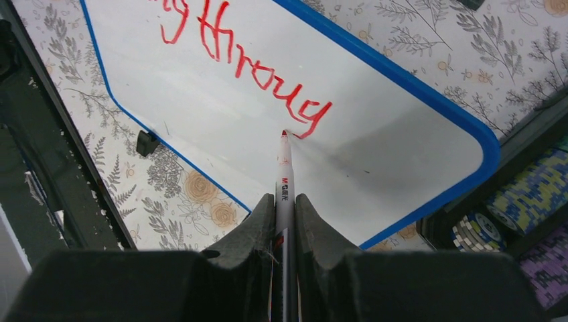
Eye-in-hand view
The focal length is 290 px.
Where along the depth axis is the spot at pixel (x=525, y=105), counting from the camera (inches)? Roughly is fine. 11 in
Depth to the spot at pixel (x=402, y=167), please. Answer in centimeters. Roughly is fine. 16 cm
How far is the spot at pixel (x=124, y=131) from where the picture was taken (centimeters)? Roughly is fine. 35 cm
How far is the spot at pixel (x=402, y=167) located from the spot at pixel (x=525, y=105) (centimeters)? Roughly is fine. 23 cm
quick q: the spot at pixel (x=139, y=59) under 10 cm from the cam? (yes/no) no
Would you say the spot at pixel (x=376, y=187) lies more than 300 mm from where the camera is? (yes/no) no
